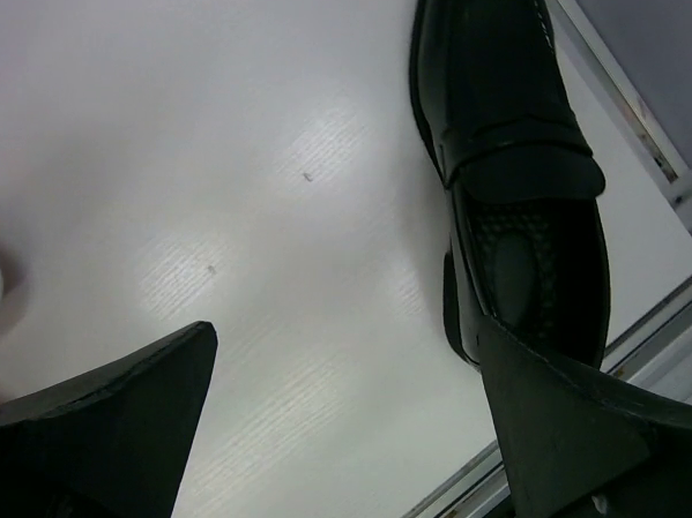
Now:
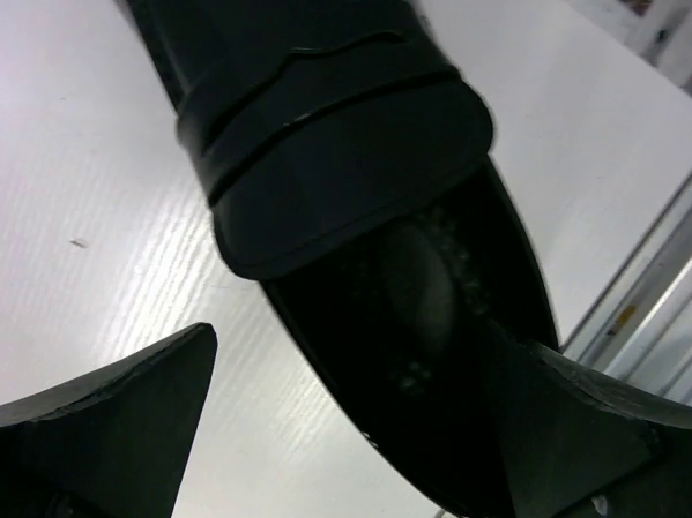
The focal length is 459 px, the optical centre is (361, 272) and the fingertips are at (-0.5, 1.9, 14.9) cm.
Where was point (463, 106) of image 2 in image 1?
[592, 169]
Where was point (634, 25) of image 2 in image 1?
[667, 185]
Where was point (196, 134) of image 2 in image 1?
[456, 137]
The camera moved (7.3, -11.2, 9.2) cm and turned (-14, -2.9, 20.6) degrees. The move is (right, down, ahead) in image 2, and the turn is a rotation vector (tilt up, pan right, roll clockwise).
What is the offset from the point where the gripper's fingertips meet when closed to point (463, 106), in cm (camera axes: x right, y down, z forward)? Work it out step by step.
In image 1: (592, 169)
Lens distortion: small
Corrected for the turn = (592, 169) rotated by (14, 2.9, -20.6) degrees = (570, -55)
Shift in y = -55 - 106 = -161 px
Pixels from centre = -55 - 272 = -327 px
Depth = (focal length * move down - pixels from centre * move ahead) / shift = (459 * (-11.2) - (-327) * 9.2) / (-161) = (-5140.8 - (-3008.4)) / (-161) = -2132.4 / (-161) = 13.2 cm
Right of the camera = (x - centre x) * depth / focal length = (463 - 361) * 13.2 / 459 = 2.9 cm
Down from the camera = (y - centre y) * depth / focal length = (106 - 272) * 13.2 / 459 = -4.8 cm
From the fingertips = (right, down, depth) - fingertips = (2.9, -4.8, 13.2) - (-0.5, 1.9, 14.9) = (3.4, -6.7, -1.7) cm
Between the fingers? no
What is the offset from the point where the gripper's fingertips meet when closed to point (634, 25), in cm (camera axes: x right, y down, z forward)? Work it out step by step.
In image 1: (667, 185)
Lens distortion: small
Corrected for the turn = (667, 185) rotated by (14, 2.9, -20.6) degrees = (659, -71)
Shift in y = -71 - 25 = -96 px
Pixels from centre = -71 - 272 = -343 px
Depth = (focal length * move down - pixels from centre * move ahead) / shift = (459 * (-11.2) - (-343) * 9.2) / (-96) = (-5140.8 - (-3155.6)) / (-96) = -1985.2 / (-96) = 20.7 cm
Right of the camera ~ 12.6 cm
Down from the camera ~ -11.4 cm
From the fingertips = (right, down, depth) - fingertips = (12.6, -11.4, 20.7) - (-0.5, 1.9, 14.9) = (13.1, -13.3, 5.8) cm
Between the fingers? no
